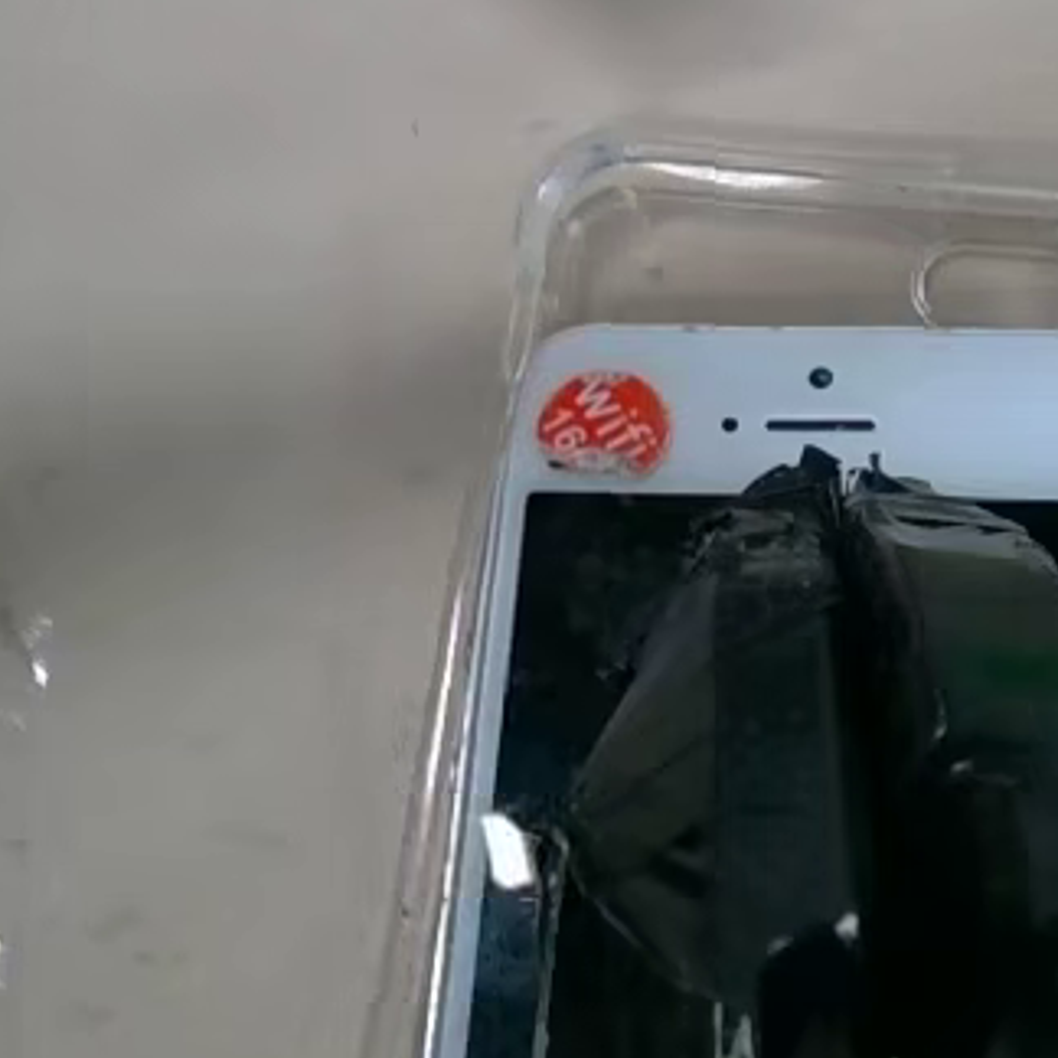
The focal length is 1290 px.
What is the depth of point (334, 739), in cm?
11.1
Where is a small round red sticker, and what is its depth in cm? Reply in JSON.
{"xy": [605, 419], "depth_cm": 11.1}
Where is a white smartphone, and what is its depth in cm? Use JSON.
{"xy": [817, 429], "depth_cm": 11.0}
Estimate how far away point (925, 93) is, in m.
0.126
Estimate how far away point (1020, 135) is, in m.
0.124
